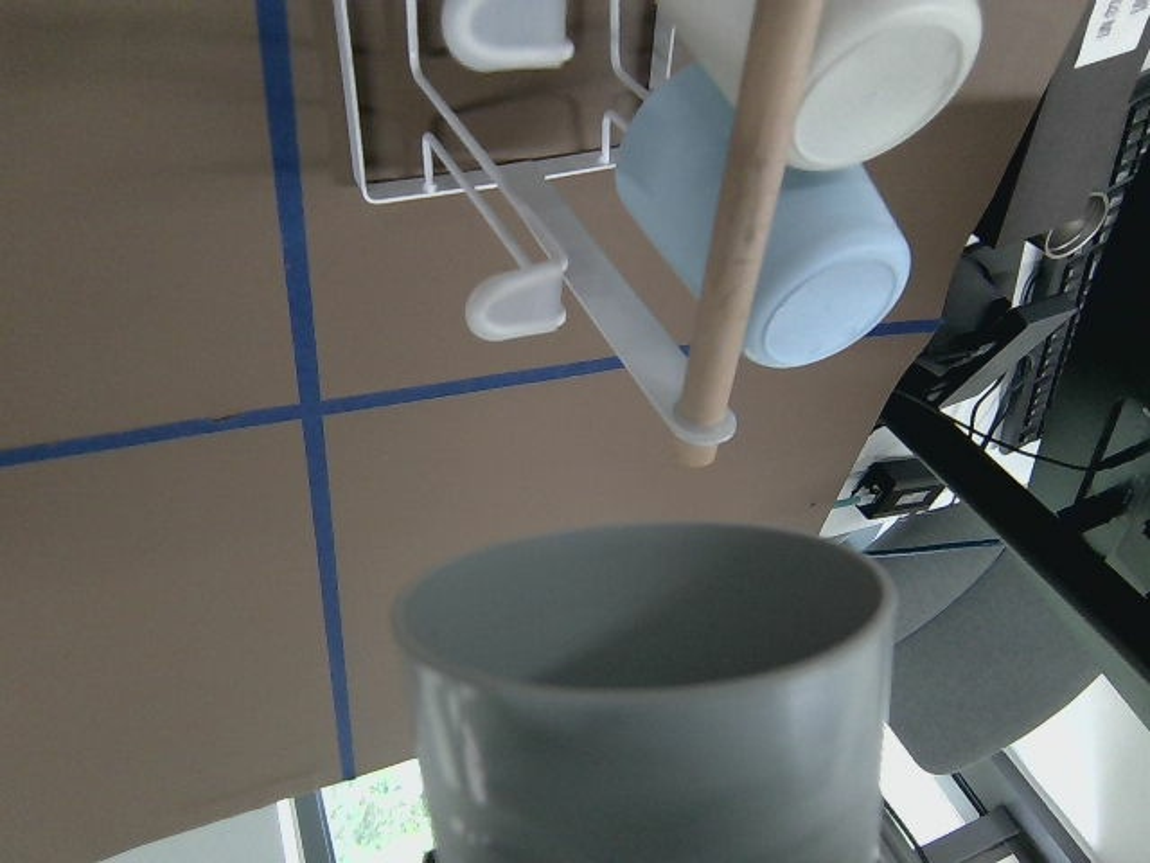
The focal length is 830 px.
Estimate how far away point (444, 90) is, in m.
0.322
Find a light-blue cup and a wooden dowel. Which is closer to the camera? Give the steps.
Light-blue cup: pixel (836, 268), depth: about 23.4 cm
Wooden dowel: pixel (784, 27), depth: about 16.2 cm
Comparison: 16.2 < 23.4
Closer to the camera: wooden dowel
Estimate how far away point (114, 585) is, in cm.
42.7
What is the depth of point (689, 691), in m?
0.075
